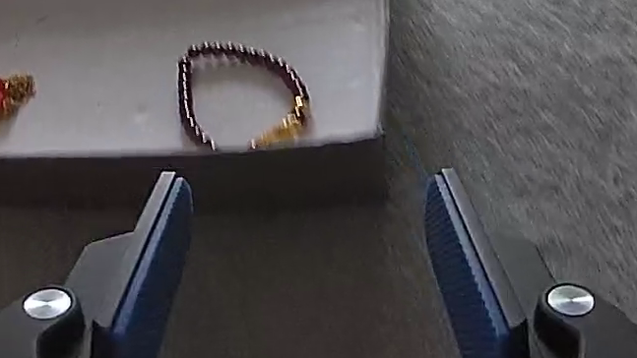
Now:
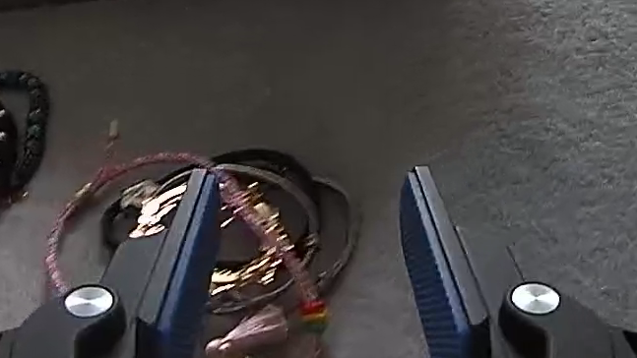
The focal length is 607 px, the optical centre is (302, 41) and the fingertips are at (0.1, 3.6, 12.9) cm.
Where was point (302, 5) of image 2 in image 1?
[222, 253]
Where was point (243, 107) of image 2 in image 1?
out of view
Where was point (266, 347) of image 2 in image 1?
out of view
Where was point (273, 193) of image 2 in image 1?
out of view
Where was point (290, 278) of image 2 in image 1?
out of view
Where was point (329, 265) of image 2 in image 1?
out of view
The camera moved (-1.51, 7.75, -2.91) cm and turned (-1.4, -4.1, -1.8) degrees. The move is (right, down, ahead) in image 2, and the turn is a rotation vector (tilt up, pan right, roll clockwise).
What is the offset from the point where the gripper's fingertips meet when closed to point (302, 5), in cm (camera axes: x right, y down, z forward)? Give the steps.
In image 1: (222, 253)
Lens distortion: small
With the camera's turn undone = (222, 253) rotated by (1.4, 4.1, 1.8) degrees = (260, 233)
Parallax in y = 233 - 5 = 228 px
Pixels from centre = 233 - 41 = 192 px
Depth = (focal length × move down - pixels from centre × move ahead) / parallax = (607 × 7.75 - 192 × (-2.91)) / 228 = (4704.25 - (-558.72)) / 228 = 5262.97 / 228 = 23.1 cm
Right of the camera = (x - centre x) × depth / focal length = (302 - 302) × 23.1 / 607 = 0.0 cm
Down from the camera = (y - centre y) × depth / focal length = (5 - 41) × 23.1 / 607 = -1.4 cm
From the fingertips = (right, down, depth) - fingertips = (0.0, -1.4, 23.1) - (0.1, 3.6, 12.9) = (-0.1, -5.0, 10.2) cm
Between the fingers? no
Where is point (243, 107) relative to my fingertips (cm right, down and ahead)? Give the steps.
In image 1: out of view, so can't triangulate
Depth by eye ≈ 19.0 cm
Right of the camera = (x - centre x) × depth / focal length = (243 - 302) × 19.0 / 607 = -1.8 cm
Down from the camera = (y - centre y) × depth / focal length = (107 - 41) × 19.0 / 607 = 2.1 cm
From the fingertips = (right, down, depth) - fingertips = (-1.8, 2.1, 19.0) - (0.1, 3.6, 12.9) = (-1.9, -1.5, 6.1) cm
Between the fingers? no
